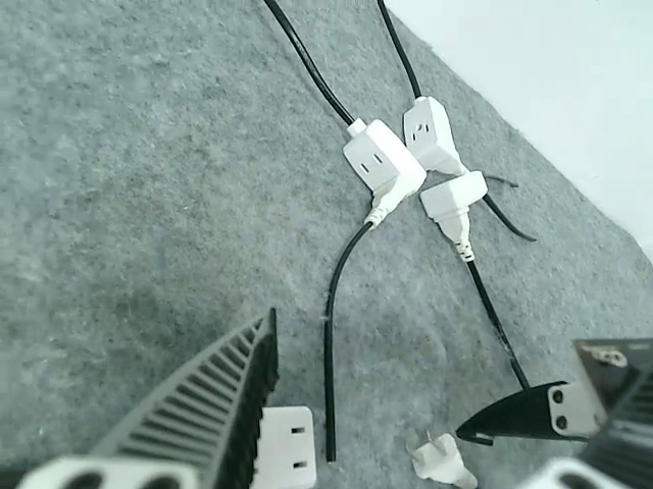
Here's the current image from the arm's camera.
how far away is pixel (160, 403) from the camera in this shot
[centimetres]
9 centimetres
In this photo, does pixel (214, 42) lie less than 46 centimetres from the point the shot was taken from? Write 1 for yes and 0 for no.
1
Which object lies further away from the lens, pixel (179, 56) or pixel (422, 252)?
Pixel (422, 252)
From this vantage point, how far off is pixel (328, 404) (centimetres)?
21 centimetres
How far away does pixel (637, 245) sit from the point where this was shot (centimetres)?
71 centimetres
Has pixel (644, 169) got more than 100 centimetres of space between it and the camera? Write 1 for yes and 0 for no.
0
